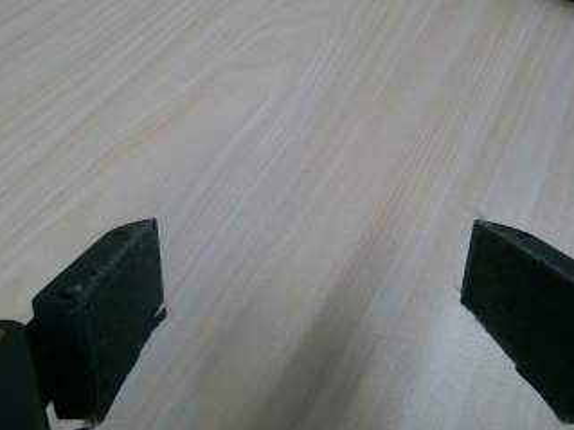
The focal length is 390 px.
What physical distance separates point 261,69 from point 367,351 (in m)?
0.136

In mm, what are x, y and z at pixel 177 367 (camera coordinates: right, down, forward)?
(-36, 50, 127)

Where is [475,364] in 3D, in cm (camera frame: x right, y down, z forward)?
(6.5, 5.1, 13.4)

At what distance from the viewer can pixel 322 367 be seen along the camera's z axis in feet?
0.428

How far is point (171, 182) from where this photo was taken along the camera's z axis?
158mm

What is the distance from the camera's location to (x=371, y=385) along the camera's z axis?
0.129m

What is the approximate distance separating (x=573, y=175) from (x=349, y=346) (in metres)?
0.127

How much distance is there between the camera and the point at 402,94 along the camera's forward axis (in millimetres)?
189

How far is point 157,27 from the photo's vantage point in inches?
7.83

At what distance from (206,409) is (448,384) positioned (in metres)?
0.080

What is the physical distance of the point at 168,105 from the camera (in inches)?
6.95

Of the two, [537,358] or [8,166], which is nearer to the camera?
[537,358]

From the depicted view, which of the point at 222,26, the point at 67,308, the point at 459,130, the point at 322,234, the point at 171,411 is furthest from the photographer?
the point at 222,26

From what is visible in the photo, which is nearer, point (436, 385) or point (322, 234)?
point (436, 385)

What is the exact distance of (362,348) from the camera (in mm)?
134

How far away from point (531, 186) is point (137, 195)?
165 millimetres

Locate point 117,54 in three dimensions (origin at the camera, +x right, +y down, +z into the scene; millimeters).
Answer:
(-83, -78, 189)

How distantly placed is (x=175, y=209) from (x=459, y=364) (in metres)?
0.117

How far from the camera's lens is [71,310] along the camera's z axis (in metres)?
0.061

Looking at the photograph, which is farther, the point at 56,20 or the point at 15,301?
the point at 56,20

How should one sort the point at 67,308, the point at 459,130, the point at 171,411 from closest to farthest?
the point at 67,308
the point at 171,411
the point at 459,130

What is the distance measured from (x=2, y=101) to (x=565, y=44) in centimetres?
28.4

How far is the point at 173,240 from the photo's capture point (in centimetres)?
14.7
